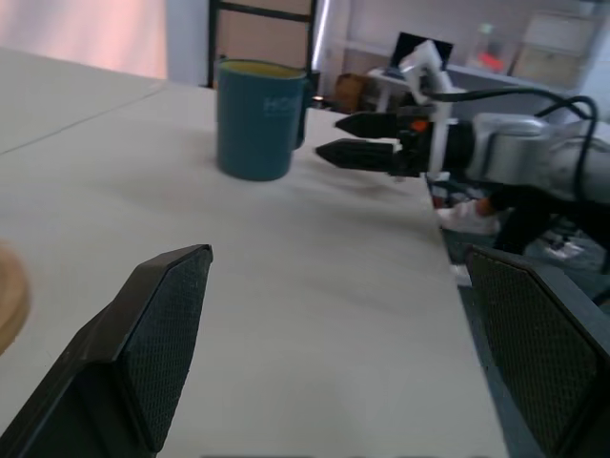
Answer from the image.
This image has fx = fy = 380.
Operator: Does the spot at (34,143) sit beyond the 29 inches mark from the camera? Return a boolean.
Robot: False
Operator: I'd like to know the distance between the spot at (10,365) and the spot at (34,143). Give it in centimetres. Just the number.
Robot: 28.4
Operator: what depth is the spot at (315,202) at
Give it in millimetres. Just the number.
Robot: 342
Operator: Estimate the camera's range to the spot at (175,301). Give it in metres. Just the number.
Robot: 0.076
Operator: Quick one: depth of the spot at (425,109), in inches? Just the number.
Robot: 13.1
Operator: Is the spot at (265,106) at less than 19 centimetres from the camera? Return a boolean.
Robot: False
